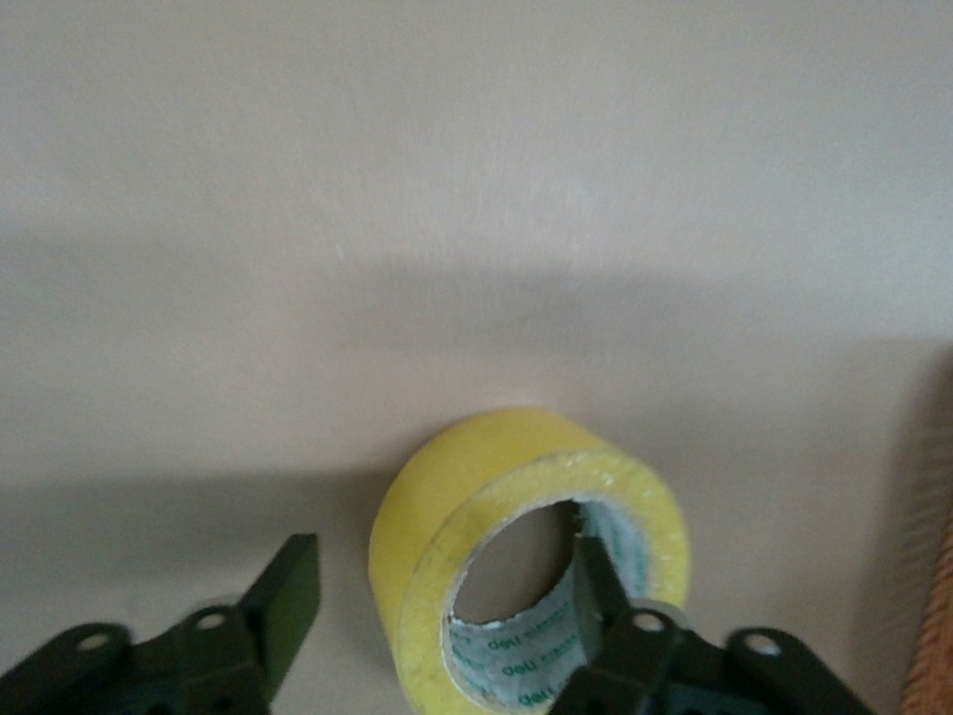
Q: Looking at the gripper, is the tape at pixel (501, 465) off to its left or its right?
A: right
